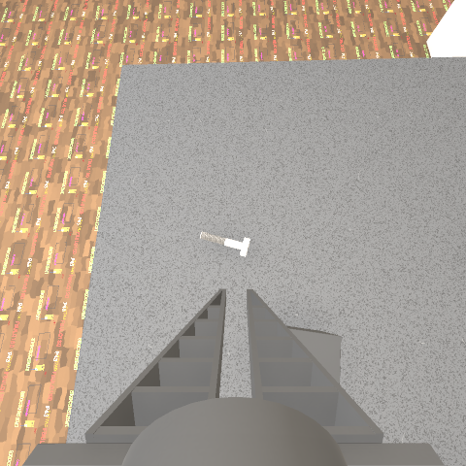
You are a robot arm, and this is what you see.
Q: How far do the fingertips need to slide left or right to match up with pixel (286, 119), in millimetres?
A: 62mm right.
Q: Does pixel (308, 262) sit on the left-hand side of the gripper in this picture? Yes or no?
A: No.
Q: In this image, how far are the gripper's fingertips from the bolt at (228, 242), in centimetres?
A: 11.3cm.
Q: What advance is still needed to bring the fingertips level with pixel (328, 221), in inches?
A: 5.3in.
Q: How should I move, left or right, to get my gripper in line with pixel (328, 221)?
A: Right.
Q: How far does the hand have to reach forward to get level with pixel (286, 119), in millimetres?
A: 205mm.
